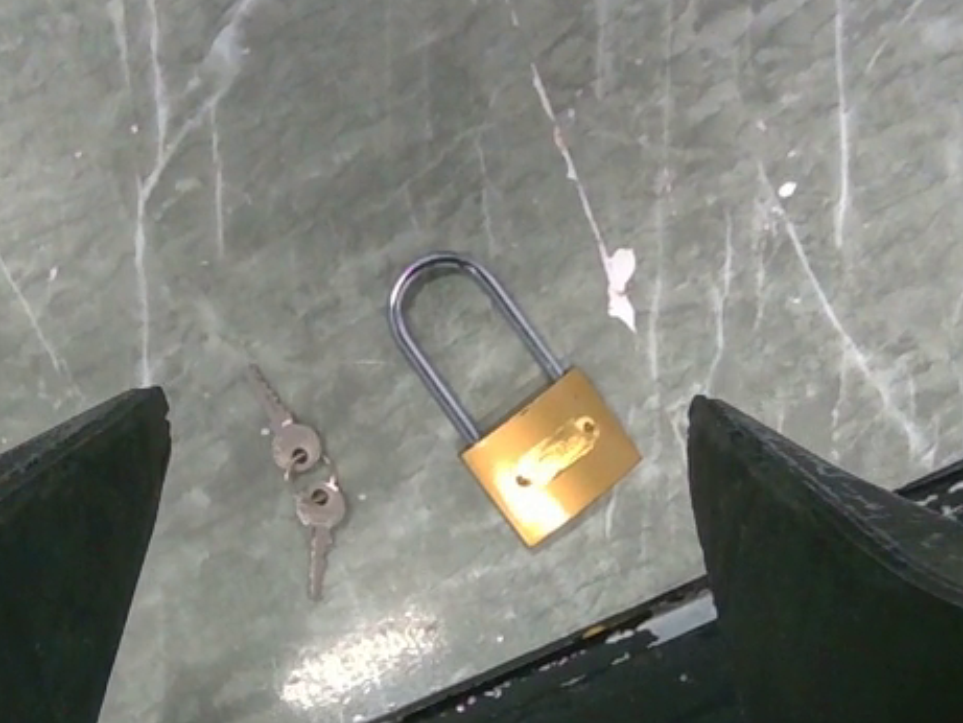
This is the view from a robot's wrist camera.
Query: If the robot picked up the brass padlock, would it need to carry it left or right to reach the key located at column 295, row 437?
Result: left
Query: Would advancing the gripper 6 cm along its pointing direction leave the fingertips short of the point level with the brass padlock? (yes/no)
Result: Yes.
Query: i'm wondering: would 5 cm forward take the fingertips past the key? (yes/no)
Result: No.
